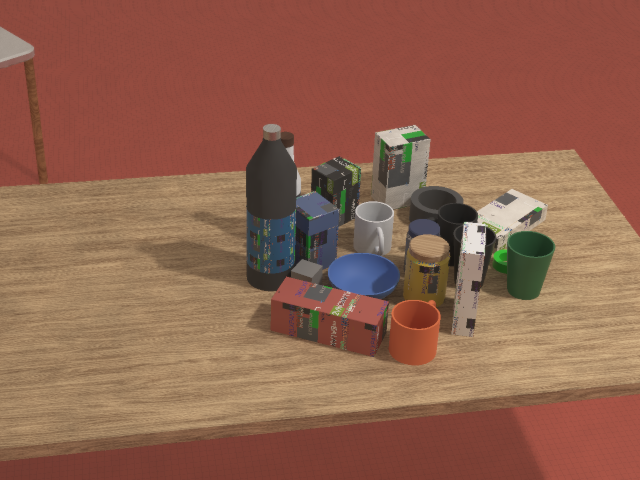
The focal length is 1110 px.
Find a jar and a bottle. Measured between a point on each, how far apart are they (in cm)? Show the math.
Jar: pixel (427, 269), depth ~ 193.0 cm
Bottle: pixel (270, 212), depth ~ 192.1 cm
Gap across the image ~ 29.0 cm
Depth gap = 193.0 - 192.1 = 0.9 cm
Straight-line distance = sqrt(gap across the image**2 + depth gap**2) = sqrt(29.0**2 + 0.9**2) = 29.0 cm
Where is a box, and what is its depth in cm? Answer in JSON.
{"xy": [511, 216], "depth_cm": 218.3}
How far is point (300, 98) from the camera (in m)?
4.09
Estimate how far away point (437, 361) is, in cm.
186.8
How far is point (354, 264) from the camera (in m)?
2.06
